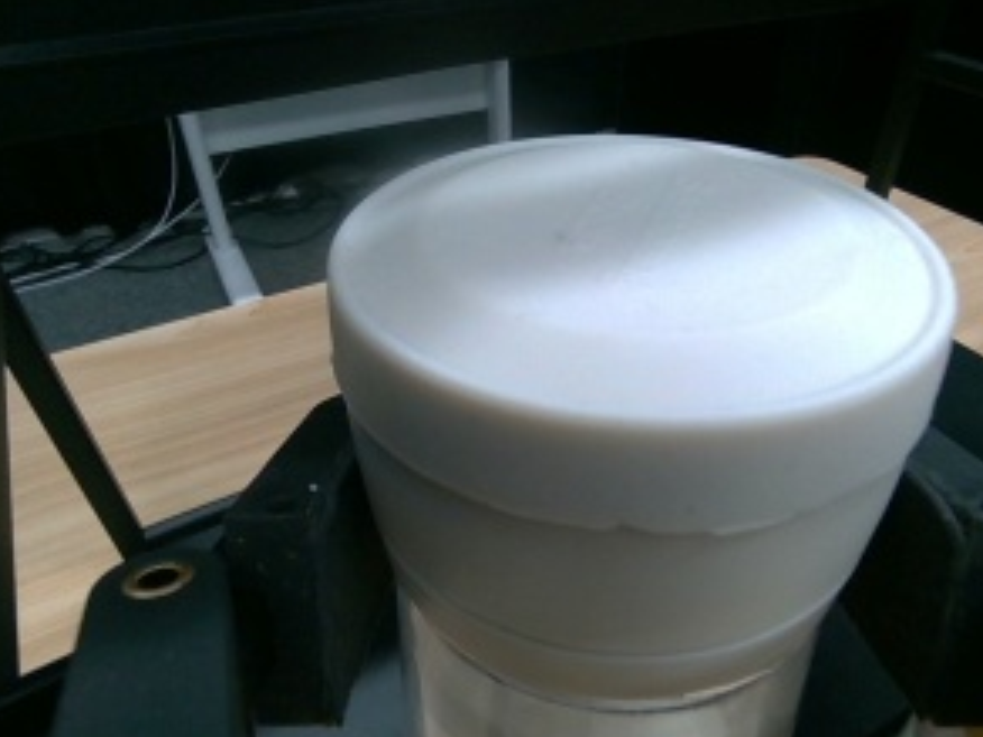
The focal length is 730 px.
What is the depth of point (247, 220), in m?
1.928
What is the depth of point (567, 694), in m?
0.061
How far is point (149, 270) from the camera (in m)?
1.726
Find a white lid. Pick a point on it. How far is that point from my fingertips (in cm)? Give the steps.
Where the fingertips would meet: pixel (591, 446), depth ≈ 11.4 cm
White lid: pixel (644, 314), depth ≈ 4.9 cm
Ahead = object depth - fingertip depth = 4.9 - 11.4 = -6.5 cm
Right of the fingertips ≈ -0.2 cm
Down from the fingertips ≈ -1.3 cm
Distance = sqrt(ahead^2 + right^2 + down^2) = sqrt((-6.5)^2 + (-0.2)^2 + (-1.3)^2) = 6.6 cm
